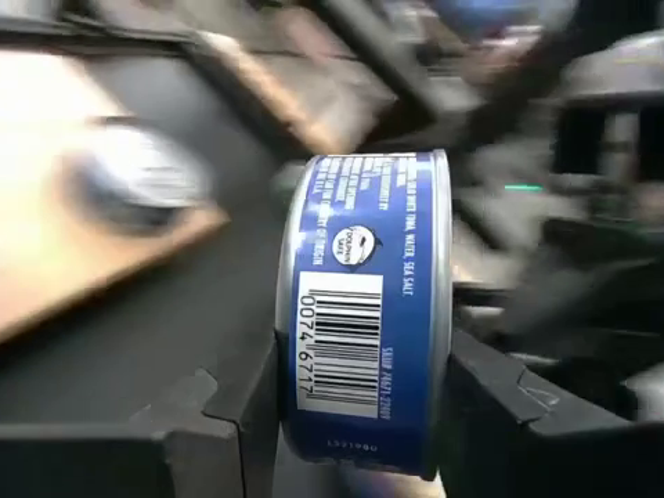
### distance camera the point at <132, 53>
In meters, please.
approx. 0.535 metres

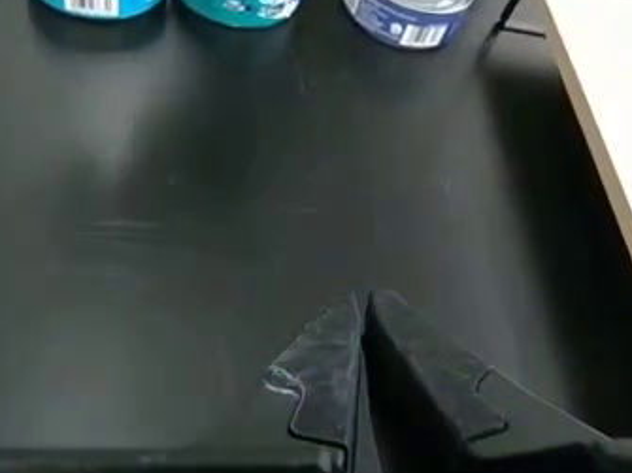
### distance camera the point at <299, 34>
In meters, please.
approx. 0.387 metres

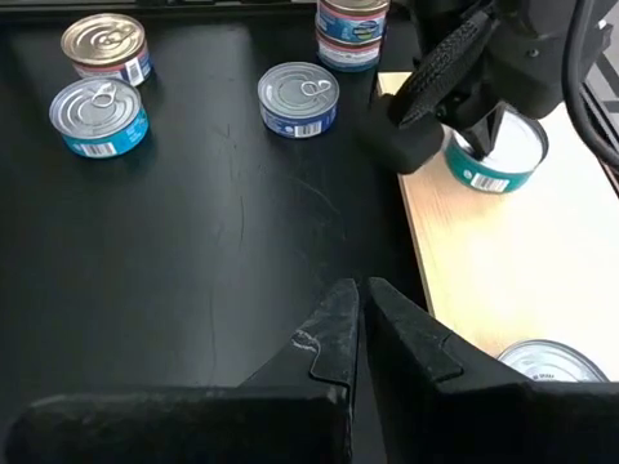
### distance camera the point at <5, 66>
In meters, please.
approx. 0.498 metres

